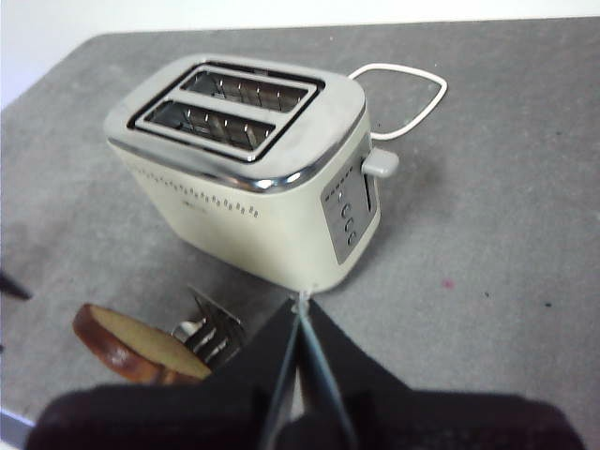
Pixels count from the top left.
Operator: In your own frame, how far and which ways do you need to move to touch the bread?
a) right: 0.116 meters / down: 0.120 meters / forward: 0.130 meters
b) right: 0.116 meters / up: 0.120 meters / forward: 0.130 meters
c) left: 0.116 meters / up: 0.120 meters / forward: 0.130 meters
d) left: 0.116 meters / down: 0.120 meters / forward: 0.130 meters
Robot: d
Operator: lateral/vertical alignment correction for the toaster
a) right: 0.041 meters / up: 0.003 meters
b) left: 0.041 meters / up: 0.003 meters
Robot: b
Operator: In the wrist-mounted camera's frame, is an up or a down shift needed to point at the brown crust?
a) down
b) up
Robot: a
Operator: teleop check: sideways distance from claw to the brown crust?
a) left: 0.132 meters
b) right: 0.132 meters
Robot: a
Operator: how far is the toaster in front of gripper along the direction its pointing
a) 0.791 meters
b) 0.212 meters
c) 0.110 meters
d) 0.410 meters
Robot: b
